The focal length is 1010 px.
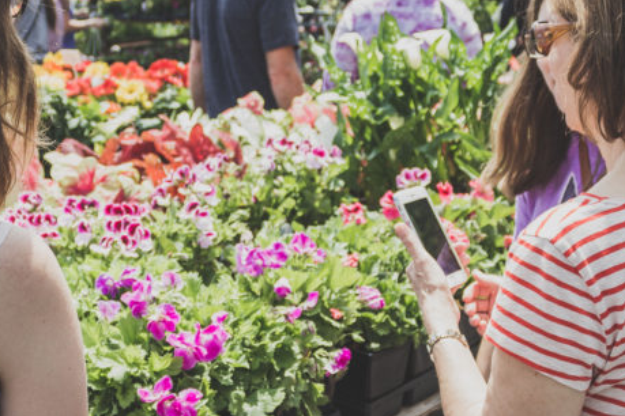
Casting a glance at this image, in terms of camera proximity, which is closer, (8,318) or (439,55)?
(8,318)

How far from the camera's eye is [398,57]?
3209 mm

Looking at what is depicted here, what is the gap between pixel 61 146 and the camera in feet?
10.7

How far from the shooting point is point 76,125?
389 centimetres

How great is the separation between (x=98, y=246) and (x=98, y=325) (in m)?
0.42

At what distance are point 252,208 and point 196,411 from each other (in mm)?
1146

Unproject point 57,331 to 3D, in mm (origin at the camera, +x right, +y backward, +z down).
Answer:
(-270, -1047, 130)

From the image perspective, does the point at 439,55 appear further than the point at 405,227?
Yes

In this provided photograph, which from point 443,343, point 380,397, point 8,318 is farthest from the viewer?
point 380,397

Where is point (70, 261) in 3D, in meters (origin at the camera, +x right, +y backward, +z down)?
(-0.58, -2.36, 0.13)

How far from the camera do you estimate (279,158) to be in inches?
119

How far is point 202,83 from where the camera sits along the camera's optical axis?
4.75m

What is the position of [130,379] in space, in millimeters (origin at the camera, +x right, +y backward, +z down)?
(-328, -1787, 310)

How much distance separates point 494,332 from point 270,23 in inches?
125

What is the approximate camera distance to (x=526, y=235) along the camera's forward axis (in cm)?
131

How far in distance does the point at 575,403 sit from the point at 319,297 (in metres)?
0.98

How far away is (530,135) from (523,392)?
689 millimetres

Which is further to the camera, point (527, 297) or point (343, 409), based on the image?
point (343, 409)

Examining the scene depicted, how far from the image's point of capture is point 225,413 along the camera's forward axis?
1981 mm

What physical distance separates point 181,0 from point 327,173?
7806mm

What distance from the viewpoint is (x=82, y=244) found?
2.36 m

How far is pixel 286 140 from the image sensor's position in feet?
10.1

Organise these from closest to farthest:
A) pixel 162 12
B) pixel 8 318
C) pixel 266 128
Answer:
pixel 8 318, pixel 266 128, pixel 162 12
